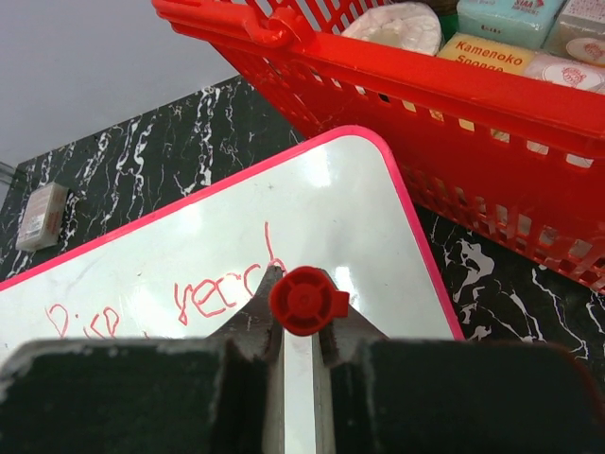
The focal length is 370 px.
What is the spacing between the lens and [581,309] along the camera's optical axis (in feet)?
0.93

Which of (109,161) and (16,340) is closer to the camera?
(16,340)

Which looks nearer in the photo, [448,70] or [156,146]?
[448,70]

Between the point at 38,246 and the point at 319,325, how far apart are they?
0.70 metres

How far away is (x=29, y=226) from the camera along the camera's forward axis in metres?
0.61

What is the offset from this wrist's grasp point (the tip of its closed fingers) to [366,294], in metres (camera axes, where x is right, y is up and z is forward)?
(0.038, -0.020, 0.077)

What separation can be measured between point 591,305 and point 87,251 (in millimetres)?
380

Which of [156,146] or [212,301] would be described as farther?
[156,146]

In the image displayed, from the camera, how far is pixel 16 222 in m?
0.69

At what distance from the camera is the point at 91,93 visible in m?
0.61

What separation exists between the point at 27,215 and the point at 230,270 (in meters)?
0.58

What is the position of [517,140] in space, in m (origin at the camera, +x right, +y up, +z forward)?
(0.088, 0.038, 0.153)

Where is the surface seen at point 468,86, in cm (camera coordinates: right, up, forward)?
(5.6, 5.0, 12.8)

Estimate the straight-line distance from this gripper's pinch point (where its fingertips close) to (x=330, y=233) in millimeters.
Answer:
79

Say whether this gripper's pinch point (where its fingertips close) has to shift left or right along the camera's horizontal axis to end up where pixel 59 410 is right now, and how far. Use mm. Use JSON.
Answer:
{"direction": "left", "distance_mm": 19}

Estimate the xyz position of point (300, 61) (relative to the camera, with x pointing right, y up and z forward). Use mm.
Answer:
(-3, 84, 183)

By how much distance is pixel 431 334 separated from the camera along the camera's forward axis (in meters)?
0.22

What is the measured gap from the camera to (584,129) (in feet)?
0.35

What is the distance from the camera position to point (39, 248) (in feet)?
2.02

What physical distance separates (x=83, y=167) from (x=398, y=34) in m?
0.60

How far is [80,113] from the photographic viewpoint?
658 mm

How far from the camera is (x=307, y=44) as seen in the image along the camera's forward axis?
0.17 m

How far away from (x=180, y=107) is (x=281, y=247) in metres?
0.47

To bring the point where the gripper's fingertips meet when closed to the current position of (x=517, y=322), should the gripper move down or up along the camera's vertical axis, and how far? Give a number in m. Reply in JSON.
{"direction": "down", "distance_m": 0.055}

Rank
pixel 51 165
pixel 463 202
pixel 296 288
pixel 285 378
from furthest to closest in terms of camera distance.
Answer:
pixel 51 165 → pixel 463 202 → pixel 285 378 → pixel 296 288

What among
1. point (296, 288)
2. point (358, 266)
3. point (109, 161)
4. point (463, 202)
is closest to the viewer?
point (296, 288)

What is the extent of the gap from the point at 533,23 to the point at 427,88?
205mm
